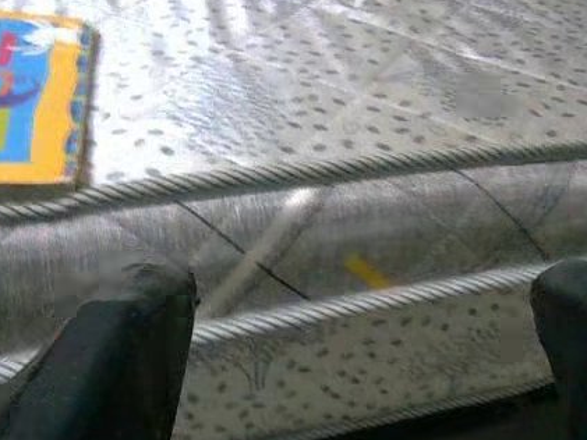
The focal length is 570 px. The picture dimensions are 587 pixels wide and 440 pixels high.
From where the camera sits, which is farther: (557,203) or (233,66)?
(233,66)

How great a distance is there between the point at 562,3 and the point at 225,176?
389 mm

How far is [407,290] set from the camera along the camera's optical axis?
0.30 metres

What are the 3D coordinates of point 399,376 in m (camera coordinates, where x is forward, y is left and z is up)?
(0.356, -0.068, -0.101)

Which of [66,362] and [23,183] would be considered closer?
[66,362]

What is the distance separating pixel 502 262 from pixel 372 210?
0.09 metres

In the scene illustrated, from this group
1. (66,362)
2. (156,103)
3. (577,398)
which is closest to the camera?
(66,362)

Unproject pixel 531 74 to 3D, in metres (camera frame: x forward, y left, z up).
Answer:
(0.383, -0.163, 0.099)

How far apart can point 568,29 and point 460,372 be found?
0.29 meters

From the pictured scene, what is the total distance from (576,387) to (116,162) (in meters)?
0.24

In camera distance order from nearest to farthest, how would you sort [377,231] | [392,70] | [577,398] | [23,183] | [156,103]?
[577,398]
[23,183]
[377,231]
[156,103]
[392,70]

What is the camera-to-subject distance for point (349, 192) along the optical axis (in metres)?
0.28

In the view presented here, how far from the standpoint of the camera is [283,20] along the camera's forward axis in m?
0.42

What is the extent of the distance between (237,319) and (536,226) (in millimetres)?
172

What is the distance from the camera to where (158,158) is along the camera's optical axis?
285 mm

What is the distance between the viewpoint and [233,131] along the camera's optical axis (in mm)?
306

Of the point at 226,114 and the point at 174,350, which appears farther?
the point at 226,114

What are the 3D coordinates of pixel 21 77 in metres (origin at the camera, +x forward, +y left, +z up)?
(0.324, 0.150, 0.078)

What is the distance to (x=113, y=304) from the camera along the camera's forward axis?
0.251 ft

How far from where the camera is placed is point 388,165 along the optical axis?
0.29 meters

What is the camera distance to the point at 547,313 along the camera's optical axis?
0.318 feet

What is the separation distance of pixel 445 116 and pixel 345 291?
0.407 ft

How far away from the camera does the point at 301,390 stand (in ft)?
1.11
